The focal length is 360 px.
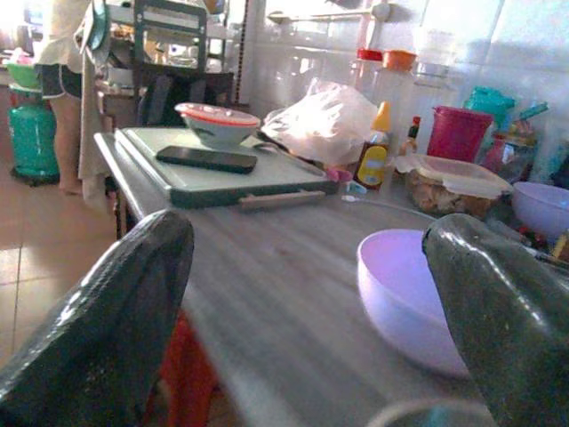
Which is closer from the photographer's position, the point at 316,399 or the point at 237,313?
the point at 316,399

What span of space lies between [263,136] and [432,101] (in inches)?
14.86

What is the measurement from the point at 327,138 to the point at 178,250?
580mm

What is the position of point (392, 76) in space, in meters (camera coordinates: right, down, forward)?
(0.232, -0.268, 0.745)

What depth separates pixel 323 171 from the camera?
64.0 centimetres

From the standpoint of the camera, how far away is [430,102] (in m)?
0.780

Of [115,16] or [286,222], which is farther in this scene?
[115,16]

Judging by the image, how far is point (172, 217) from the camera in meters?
0.092

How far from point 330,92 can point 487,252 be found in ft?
2.145

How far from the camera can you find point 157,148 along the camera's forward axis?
0.629 metres

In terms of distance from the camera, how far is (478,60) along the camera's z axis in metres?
0.751

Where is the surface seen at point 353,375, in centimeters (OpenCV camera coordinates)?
(4.8, 11.2, 23.5)

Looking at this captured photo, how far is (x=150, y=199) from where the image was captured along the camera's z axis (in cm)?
47.0

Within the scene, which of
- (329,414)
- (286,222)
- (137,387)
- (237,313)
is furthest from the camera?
(286,222)

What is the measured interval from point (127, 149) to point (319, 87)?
0.381 m

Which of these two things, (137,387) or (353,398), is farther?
(353,398)

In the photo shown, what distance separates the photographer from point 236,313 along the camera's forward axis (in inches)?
11.00

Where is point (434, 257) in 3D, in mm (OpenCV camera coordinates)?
(40, 14, 94)

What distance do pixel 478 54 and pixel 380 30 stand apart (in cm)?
30.6

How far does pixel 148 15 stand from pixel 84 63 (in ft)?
1.073

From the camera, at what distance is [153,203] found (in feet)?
1.503

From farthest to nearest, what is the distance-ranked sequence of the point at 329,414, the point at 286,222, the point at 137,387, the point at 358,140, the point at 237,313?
1. the point at 358,140
2. the point at 286,222
3. the point at 237,313
4. the point at 329,414
5. the point at 137,387

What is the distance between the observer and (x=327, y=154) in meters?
0.647
